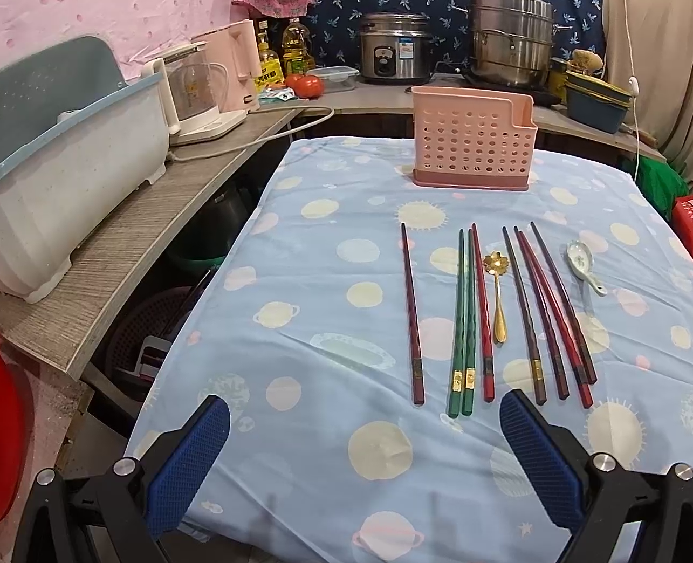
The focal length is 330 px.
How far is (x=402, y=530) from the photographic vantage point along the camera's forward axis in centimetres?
16.7

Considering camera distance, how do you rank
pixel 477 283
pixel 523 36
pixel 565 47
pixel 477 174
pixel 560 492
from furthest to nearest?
1. pixel 565 47
2. pixel 523 36
3. pixel 477 174
4. pixel 477 283
5. pixel 560 492

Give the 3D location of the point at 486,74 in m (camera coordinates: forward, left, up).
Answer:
(0.817, -0.423, 0.651)

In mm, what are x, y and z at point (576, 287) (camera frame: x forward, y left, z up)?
(301, -252, -3)

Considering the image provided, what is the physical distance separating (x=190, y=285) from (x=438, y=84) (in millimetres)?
987

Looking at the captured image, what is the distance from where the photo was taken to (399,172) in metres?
0.52

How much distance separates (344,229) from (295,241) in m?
0.06

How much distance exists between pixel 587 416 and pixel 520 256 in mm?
201

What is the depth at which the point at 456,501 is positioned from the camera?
6.95 inches

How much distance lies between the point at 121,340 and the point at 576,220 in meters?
0.84

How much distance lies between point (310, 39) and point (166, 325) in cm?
124.3

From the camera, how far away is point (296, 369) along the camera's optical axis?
27.2 centimetres

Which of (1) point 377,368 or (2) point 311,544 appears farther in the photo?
(1) point 377,368

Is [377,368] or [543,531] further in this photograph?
[377,368]

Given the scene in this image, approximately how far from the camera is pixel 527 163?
0.43m

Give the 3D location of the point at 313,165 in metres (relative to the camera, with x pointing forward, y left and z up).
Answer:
(0.572, 0.061, 0.209)

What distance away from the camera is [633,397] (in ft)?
0.65

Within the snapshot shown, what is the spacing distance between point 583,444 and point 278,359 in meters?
0.27

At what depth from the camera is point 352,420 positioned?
233 mm

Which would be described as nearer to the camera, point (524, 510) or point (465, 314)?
point (524, 510)

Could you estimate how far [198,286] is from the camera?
0.65 metres

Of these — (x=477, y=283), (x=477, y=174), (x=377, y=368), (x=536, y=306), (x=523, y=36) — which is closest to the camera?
(x=377, y=368)

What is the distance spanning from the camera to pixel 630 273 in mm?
303
